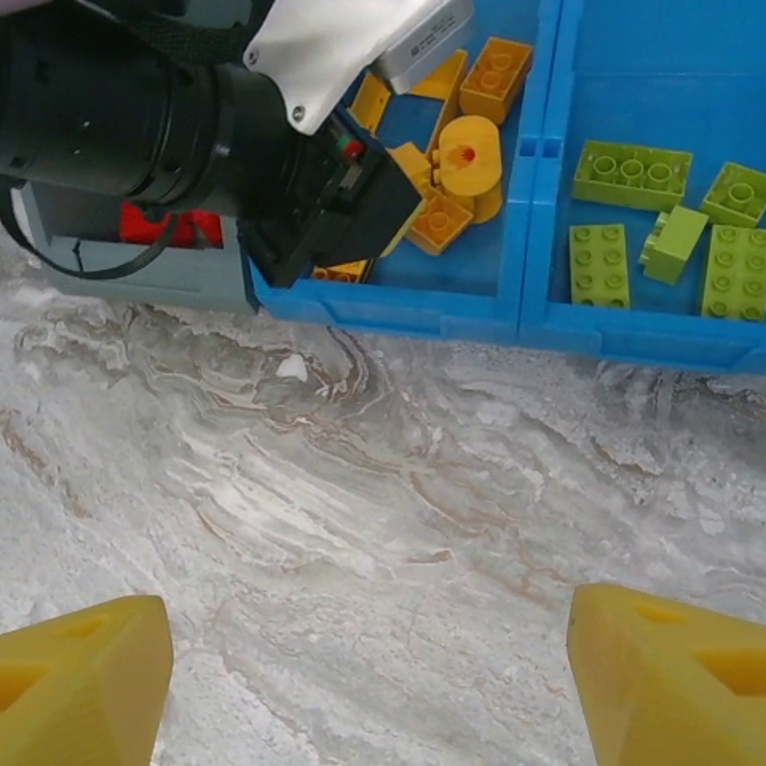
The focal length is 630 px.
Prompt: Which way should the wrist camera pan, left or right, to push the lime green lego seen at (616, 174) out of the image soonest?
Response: left

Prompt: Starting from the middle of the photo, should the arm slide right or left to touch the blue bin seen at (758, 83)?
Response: right

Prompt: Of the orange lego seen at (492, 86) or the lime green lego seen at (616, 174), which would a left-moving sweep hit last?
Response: the orange lego

